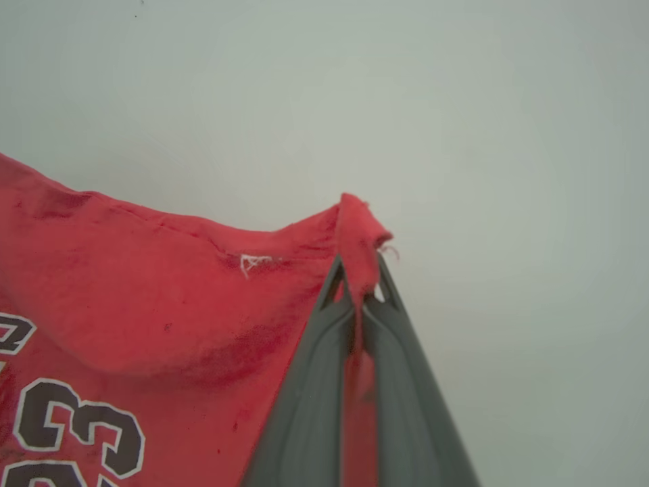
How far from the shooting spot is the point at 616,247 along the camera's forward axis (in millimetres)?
272

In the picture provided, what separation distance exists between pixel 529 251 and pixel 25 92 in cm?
58.6

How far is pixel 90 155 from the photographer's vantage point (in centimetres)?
39.9

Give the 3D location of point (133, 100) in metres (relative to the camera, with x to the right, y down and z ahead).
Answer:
(-0.203, -0.153, 0.365)

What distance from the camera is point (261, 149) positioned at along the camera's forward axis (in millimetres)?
341

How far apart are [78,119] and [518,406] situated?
23.09 inches

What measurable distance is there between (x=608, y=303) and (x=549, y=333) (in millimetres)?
60

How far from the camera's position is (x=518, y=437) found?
348 millimetres

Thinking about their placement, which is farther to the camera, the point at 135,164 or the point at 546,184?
the point at 135,164

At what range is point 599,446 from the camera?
12.77 inches

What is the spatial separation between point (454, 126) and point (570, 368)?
0.277m

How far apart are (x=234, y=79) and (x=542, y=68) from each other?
12.51 inches

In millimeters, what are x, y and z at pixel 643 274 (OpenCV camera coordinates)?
(294, 29, 270)

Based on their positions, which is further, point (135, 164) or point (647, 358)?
point (135, 164)

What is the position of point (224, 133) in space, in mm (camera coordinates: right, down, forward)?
(-102, -113, 347)

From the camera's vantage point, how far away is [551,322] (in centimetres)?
30.5

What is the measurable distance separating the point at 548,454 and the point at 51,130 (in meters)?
0.685

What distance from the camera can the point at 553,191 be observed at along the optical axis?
0.924 ft

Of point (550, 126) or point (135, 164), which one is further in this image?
point (135, 164)

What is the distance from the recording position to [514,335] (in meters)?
0.319

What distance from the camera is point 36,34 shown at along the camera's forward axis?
0.376 metres
